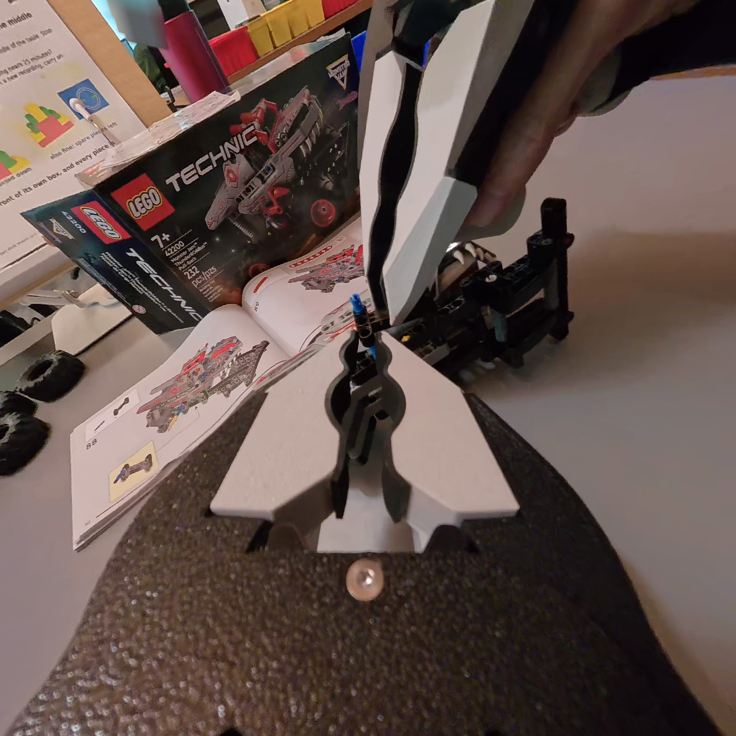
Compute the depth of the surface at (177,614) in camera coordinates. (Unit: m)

~0.046 metres

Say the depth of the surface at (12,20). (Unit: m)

~0.266 metres

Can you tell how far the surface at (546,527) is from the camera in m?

~0.061 metres

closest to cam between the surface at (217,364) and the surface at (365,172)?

the surface at (365,172)

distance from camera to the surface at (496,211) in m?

~0.123 metres

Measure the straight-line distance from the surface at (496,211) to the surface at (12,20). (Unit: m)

~0.452 metres

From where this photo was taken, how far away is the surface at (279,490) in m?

~0.068 metres

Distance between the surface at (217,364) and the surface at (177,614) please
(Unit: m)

~0.248 metres

